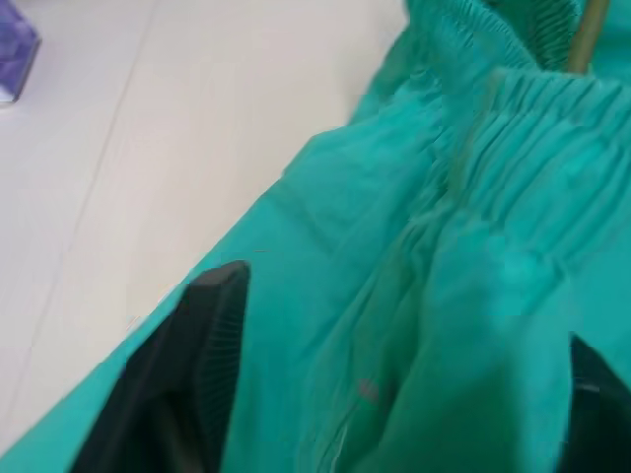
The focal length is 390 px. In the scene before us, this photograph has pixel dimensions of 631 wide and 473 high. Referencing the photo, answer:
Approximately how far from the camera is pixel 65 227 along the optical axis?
28.1 centimetres

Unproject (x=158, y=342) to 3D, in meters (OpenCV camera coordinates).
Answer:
(-0.027, 0.018, 0.067)

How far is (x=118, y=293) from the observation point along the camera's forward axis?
0.24m

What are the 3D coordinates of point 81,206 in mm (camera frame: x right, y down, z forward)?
(-176, -24, 289)

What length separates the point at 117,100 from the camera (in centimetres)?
35.5

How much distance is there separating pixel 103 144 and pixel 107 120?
31 millimetres

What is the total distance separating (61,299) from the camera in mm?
248

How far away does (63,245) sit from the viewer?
272 millimetres

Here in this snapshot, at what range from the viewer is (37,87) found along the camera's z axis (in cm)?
39.4

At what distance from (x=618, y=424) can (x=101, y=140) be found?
14.58 inches

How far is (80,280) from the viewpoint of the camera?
25.2 cm

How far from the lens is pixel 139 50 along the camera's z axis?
1.284ft

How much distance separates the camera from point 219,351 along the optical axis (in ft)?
0.24

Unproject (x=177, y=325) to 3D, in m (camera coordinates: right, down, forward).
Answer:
(-0.025, 0.016, 0.070)
